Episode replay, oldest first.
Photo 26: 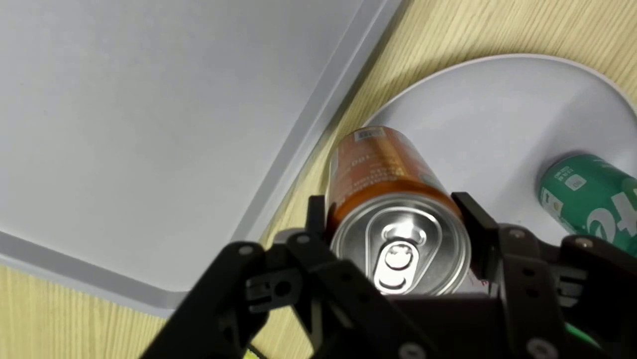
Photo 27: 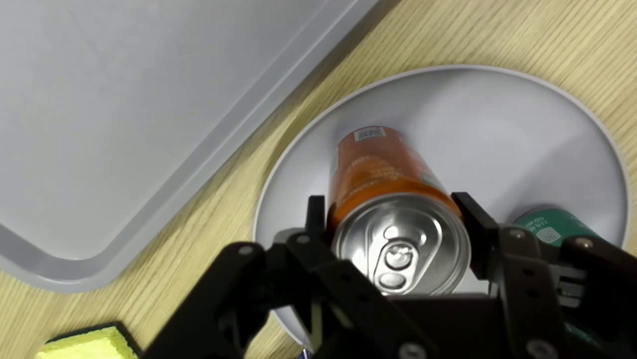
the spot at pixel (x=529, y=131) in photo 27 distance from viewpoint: 238 millimetres.
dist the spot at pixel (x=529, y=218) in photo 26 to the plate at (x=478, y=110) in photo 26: 118 millimetres.
